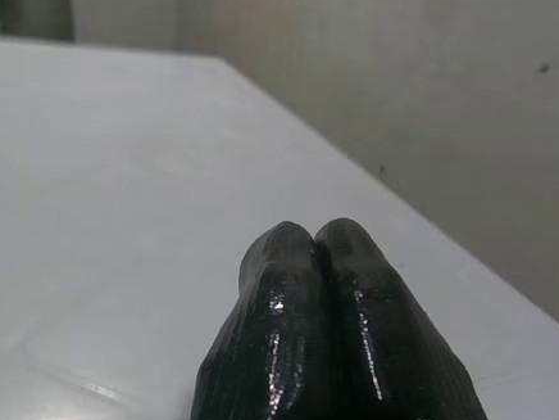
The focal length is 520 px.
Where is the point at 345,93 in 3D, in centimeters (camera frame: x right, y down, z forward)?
(10.5, -18.7, 84.0)

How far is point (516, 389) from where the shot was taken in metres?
0.250

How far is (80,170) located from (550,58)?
429 millimetres

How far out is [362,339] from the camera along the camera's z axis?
66mm

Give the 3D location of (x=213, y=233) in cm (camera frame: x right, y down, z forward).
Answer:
(-4.4, 1.5, 34.5)

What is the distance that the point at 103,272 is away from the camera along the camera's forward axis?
0.285 meters

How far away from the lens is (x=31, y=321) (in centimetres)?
24.1

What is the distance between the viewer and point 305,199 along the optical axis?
0.419 metres

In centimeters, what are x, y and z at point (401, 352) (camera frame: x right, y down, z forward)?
(1.5, 1.7, 6.4)

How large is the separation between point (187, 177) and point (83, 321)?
194 mm

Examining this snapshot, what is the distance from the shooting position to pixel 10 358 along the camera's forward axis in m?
0.218

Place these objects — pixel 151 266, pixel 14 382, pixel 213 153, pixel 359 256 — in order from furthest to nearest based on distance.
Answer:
pixel 213 153
pixel 151 266
pixel 14 382
pixel 359 256

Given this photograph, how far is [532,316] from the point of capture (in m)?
0.311

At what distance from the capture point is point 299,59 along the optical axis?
37.66 inches

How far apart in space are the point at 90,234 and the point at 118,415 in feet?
0.477

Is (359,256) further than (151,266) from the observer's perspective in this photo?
No

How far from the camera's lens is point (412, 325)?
0.067 m

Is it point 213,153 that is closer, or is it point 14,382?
point 14,382

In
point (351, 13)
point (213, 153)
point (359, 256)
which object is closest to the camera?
point (359, 256)

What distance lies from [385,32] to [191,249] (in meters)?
0.593

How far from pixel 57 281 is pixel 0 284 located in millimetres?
27

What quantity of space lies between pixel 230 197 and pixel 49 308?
17.7 cm
